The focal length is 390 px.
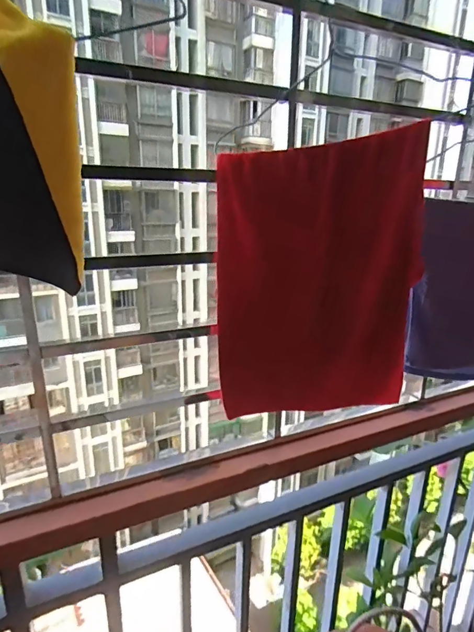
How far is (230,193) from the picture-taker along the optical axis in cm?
56.8

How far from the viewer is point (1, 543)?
21.60 inches

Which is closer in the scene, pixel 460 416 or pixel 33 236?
pixel 33 236

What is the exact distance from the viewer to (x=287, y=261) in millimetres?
601

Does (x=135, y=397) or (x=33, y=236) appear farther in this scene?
(x=135, y=397)

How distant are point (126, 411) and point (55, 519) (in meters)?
0.18

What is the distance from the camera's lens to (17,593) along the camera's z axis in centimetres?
57.3

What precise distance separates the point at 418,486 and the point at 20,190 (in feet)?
3.32

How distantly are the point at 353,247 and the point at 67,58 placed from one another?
1.400 feet

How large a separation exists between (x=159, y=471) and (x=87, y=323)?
0.29 metres

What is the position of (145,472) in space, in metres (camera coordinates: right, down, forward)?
(-0.153, 0.263, 0.662)

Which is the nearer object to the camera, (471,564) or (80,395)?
(80,395)

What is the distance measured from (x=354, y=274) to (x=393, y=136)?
19.7cm

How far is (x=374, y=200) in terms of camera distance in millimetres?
574

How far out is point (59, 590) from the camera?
2.005 ft

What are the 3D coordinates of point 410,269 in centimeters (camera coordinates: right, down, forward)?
(26.5, -7.1, 60.2)

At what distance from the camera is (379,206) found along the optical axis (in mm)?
577

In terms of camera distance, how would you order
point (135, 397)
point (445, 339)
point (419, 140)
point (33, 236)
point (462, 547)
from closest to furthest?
point (33, 236), point (419, 140), point (135, 397), point (445, 339), point (462, 547)

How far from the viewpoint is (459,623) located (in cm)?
122.7

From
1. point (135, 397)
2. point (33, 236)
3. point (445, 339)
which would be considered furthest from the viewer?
point (445, 339)

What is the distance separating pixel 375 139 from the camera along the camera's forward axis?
1.797ft

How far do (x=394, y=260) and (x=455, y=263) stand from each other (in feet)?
0.92

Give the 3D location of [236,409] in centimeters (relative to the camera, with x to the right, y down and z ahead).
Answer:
(0.0, 15.5, 65.2)
